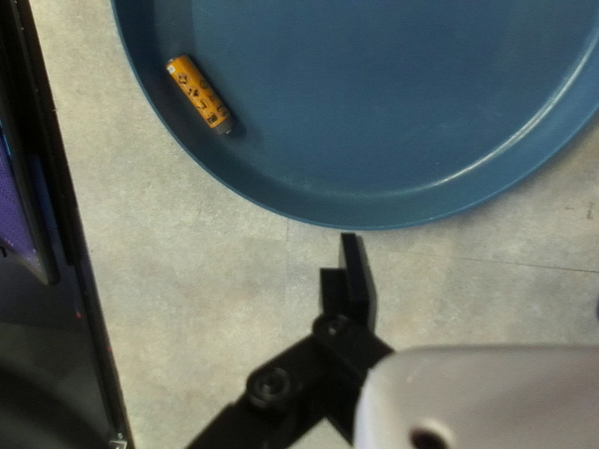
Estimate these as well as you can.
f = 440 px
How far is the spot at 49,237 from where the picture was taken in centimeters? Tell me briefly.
Estimated at 33.7 centimeters.
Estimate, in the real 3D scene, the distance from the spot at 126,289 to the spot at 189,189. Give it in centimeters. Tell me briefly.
About 11.2 centimeters, straight-line.
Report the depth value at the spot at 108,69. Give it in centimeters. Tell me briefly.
Somewhere near 26.0 centimeters.
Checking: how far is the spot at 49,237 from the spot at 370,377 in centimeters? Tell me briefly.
Close to 33.2 centimeters.
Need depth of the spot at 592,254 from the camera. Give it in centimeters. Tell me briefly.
27.9 centimeters.
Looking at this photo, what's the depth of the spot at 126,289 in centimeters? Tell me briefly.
Looks like 34.7 centimeters.
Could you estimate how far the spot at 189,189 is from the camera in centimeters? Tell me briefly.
Close to 29.5 centimeters.
